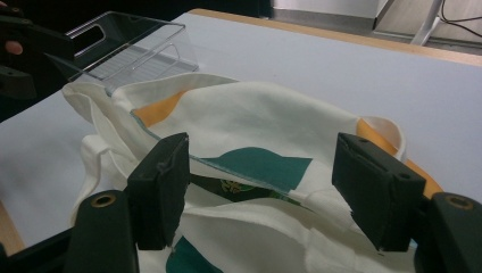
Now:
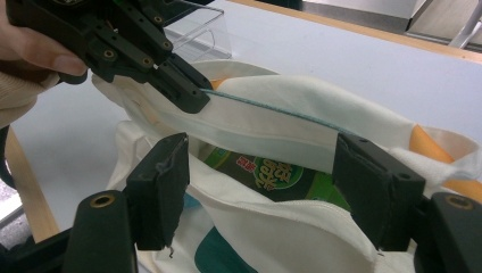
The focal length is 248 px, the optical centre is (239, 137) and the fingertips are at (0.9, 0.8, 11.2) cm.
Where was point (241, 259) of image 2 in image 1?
[209, 264]
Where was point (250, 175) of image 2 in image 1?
[217, 180]
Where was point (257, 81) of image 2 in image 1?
[215, 90]
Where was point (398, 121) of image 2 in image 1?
[344, 116]
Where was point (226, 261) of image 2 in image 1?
[197, 266]
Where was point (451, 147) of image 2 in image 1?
[390, 136]
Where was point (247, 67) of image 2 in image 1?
[211, 78]
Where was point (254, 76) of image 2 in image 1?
[212, 86]
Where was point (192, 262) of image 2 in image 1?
[163, 270]
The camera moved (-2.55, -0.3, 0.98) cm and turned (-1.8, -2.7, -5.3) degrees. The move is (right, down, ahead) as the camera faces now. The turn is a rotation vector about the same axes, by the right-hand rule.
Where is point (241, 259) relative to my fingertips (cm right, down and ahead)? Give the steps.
Same point in image 1: (209, 264)
Lens distortion: small
Corrected for the turn = (209, 264) rotated by (1.8, 2.7, 5.3) degrees = (210, 251)
Shift in x = 210 - 241 = -31 px
Pixels from centre = 210 - 239 = -29 px
Depth = (focal length · move right - pixels from centre · move ahead) / shift = (248 · (-2.55) - (-29) · 0.98) / (-31) = (-632.4 - (-28.42)) / (-31) = -603.98 / (-31) = 19.5 cm
Right of the camera = (x - centre x) · depth / focal length = (241 - 239) · 19.5 / 248 = 0.2 cm
Down from the camera = (y - centre y) · depth / focal length = (259 - 137) · 19.5 / 248 = 9.6 cm
Offset = (right, down, depth) - fingertips = (0.2, 9.6, 19.5) - (0.9, 0.8, 11.2) = (-0.7, 8.8, 8.3) cm
Between the fingers? no
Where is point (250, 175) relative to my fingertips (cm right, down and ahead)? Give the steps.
Same point in image 1: (217, 180)
Lens distortion: small
Corrected for the turn = (217, 180) rotated by (1.8, 2.7, 5.3) degrees = (225, 170)
Shift in x = 225 - 250 = -25 px
Pixels from centre = 225 - 239 = -14 px
Depth = (focal length · move right - pixels from centre · move ahead) / shift = (248 · (-2.55) - (-14) · 0.98) / (-25) = (-632.4 - (-13.72)) / (-25) = -618.68 / (-25) = 24.7 cm
Right of the camera = (x - centre x) · depth / focal length = (250 - 239) · 24.7 / 248 = 1.1 cm
Down from the camera = (y - centre y) · depth / focal length = (175 - 137) · 24.7 / 248 = 3.8 cm
Offset = (right, down, depth) - fingertips = (1.1, 3.8, 24.7) - (0.9, 0.8, 11.2) = (0.2, 3.0, 13.5) cm
Between the fingers? no
